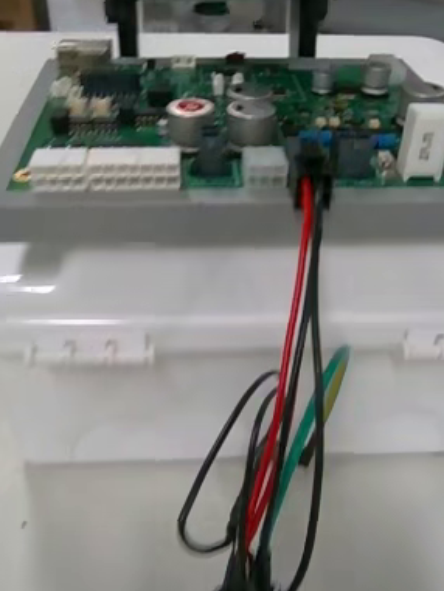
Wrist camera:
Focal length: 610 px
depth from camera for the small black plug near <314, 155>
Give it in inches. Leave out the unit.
8.3
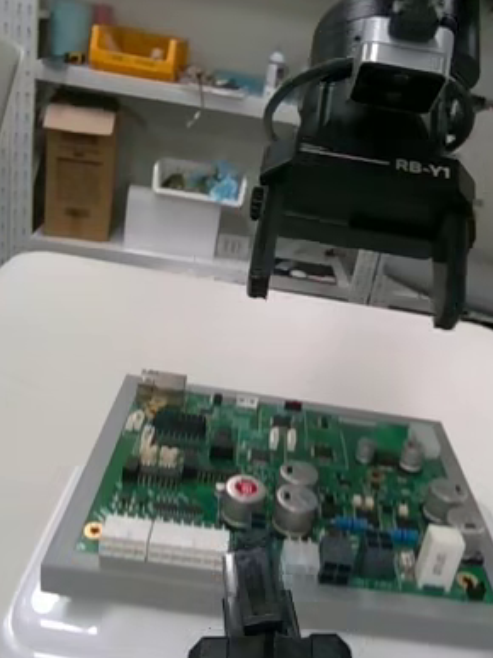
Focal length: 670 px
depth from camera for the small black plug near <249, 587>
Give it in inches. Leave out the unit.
4.6
